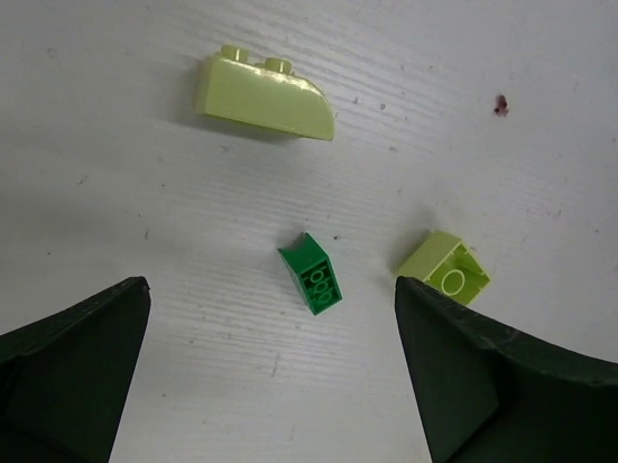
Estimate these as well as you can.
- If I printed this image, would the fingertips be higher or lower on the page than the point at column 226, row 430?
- The fingertips are higher in the image.
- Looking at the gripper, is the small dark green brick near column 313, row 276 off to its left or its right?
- Going by the photo, right.
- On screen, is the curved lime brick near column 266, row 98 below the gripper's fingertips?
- No.
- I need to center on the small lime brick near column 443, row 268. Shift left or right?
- right
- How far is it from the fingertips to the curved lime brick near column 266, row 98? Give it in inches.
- It measures 2.5 in.
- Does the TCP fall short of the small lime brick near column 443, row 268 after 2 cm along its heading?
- yes
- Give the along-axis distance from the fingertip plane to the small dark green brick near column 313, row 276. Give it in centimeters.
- Looks like 2.7 cm.
